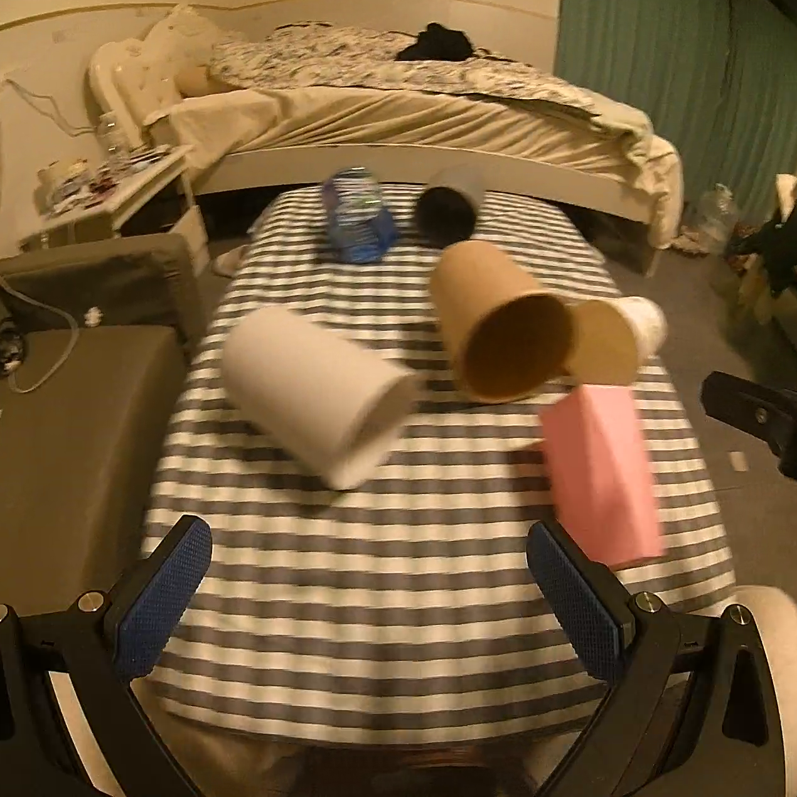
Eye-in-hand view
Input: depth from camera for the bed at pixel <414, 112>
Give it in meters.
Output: approx. 0.909 m
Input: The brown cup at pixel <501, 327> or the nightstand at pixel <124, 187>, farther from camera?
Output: the nightstand
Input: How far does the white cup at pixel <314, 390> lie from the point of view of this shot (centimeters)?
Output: approx. 17.6 cm
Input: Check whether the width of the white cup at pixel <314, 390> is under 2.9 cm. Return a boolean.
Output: false
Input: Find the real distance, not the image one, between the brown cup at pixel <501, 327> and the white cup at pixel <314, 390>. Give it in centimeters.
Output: approx. 17.0 cm
